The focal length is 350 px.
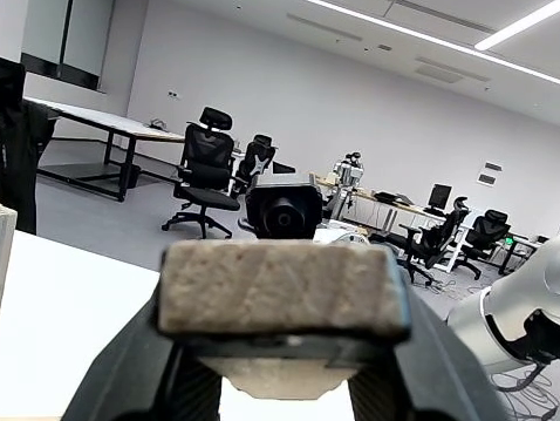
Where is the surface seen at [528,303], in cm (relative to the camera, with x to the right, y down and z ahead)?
(20.2, 7.6, 29.1)

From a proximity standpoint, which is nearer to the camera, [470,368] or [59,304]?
[470,368]

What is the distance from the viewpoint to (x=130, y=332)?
63mm

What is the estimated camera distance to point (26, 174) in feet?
3.849

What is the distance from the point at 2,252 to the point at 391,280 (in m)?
0.201

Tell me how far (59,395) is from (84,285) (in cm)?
24.4

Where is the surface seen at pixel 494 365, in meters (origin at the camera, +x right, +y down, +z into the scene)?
(0.193, 0.139, 0.318)

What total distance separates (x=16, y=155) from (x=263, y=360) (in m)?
1.388

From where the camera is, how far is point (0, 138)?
3.669 feet

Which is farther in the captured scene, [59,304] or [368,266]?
[59,304]

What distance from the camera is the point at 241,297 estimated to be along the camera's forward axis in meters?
0.059

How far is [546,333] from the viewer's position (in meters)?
0.289

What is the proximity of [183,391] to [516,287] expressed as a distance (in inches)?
12.89

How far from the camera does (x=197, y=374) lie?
67 millimetres

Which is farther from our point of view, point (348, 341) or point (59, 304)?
point (59, 304)

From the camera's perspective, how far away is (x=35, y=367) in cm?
38.6

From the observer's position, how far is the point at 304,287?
0.060 metres

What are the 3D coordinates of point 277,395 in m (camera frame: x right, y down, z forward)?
(-0.001, 0.054, 0.102)

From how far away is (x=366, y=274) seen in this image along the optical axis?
0.061m

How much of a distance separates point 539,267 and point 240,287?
0.317 m
